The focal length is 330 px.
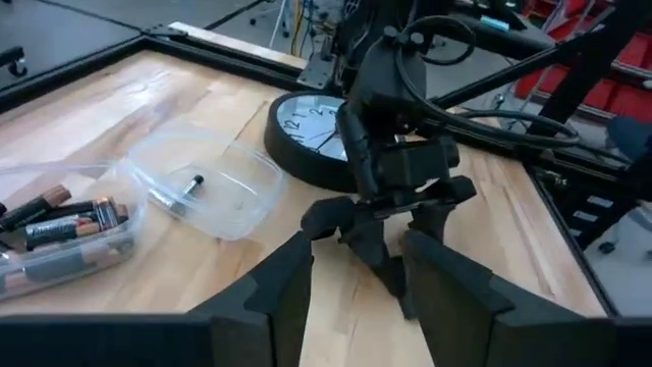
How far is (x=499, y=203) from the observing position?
0.48 meters

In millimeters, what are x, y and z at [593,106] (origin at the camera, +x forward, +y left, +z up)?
(2171, -1759, 538)

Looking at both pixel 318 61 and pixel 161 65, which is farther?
pixel 318 61

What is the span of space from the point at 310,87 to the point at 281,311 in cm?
54.2

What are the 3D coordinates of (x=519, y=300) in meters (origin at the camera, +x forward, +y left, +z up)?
(0.062, -0.036, -0.021)

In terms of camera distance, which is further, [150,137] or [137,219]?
[150,137]

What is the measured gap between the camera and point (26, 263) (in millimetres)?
224

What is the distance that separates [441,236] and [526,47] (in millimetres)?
749

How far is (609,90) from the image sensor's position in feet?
6.88

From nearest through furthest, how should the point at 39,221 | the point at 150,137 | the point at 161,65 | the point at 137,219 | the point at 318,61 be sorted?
the point at 39,221, the point at 137,219, the point at 150,137, the point at 161,65, the point at 318,61

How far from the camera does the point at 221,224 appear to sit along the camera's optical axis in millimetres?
323

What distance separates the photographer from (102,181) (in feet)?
1.08

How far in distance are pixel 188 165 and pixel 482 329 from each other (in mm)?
372

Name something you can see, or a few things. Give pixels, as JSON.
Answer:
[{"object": "clear tub", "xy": [61, 218]}]

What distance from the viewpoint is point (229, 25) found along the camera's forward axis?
294.6cm

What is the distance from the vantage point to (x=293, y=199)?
0.38 m

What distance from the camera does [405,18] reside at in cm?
35.2

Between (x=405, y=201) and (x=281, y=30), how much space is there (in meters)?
3.22
